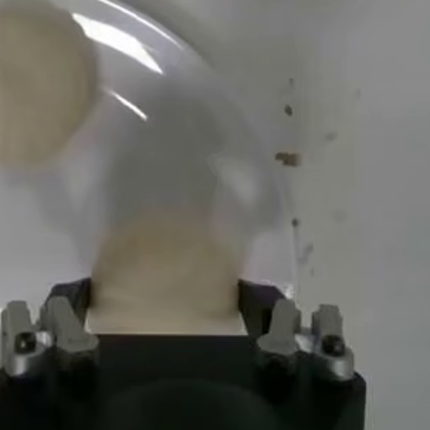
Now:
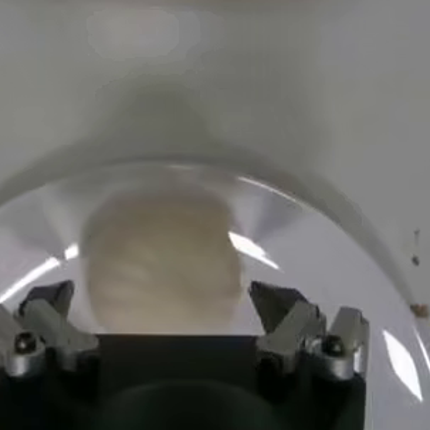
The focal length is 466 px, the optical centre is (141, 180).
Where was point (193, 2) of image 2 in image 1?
out of view
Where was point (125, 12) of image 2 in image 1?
out of view
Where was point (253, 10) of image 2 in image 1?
out of view
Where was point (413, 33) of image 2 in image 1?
out of view
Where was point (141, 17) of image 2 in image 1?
out of view
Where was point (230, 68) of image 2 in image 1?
out of view
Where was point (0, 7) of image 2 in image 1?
out of view
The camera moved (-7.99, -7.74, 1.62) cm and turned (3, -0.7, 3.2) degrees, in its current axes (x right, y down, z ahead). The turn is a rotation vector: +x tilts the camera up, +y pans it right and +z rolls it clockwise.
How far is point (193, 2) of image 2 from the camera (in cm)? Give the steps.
Match in image 1: out of view, so can't triangulate
Estimated depth ≈ 27.3 cm
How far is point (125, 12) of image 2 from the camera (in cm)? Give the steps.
Match in image 1: out of view, so can't triangulate
Estimated depth ≈ 26.7 cm
